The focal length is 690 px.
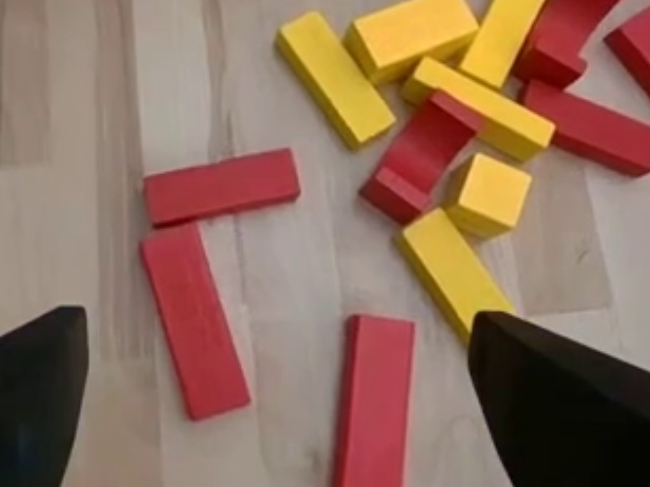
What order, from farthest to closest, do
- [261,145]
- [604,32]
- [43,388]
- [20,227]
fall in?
1. [604,32]
2. [261,145]
3. [20,227]
4. [43,388]

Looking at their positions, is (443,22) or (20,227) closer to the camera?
(20,227)

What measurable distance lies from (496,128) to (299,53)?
10.7cm

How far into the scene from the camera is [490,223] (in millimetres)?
346

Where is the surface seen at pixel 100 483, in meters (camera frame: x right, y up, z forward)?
(-0.104, -0.111, 0.310)

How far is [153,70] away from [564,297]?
24.3 cm

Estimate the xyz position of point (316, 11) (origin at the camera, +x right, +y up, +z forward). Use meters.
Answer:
(-0.005, 0.123, 0.361)

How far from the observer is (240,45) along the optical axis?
1.199ft

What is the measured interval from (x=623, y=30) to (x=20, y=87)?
327 millimetres

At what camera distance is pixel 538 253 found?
37.6 cm

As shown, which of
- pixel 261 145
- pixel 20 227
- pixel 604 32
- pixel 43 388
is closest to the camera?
pixel 43 388

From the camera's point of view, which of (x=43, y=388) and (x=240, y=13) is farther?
(x=240, y=13)

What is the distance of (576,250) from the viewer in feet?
1.25

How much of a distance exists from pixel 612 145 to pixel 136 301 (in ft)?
0.85

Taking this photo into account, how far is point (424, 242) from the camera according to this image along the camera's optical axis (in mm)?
349

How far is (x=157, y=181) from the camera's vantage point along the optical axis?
328mm

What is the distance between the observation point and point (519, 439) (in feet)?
0.33

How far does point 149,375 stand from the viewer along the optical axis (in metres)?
0.32

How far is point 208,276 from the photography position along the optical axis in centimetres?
32.6

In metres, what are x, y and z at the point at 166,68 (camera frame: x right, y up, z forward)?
(-0.085, 0.093, 0.355)

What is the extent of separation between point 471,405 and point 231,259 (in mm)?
137

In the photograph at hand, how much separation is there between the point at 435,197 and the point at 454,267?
4.0 centimetres

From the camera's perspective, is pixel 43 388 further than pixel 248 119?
No
